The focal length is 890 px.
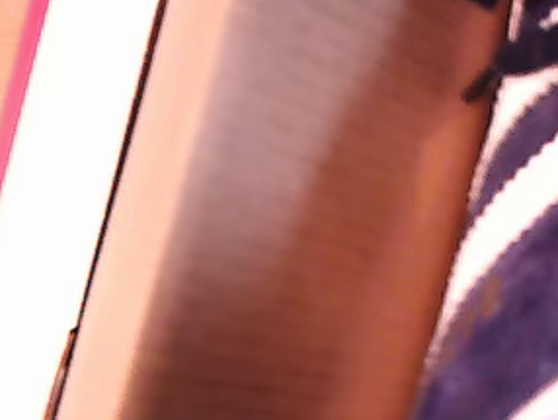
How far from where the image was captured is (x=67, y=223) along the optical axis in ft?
1.090

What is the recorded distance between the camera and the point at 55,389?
0.326 meters

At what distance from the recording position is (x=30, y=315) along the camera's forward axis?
1.091 ft

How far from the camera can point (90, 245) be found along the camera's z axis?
0.333 m

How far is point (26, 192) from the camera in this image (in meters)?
0.332

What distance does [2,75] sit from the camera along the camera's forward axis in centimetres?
42.0

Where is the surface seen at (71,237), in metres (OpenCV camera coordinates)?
(-0.074, 0.010, 0.332)

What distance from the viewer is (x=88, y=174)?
0.332 m

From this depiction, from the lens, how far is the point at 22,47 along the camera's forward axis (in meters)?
0.333

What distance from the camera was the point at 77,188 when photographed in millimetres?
332
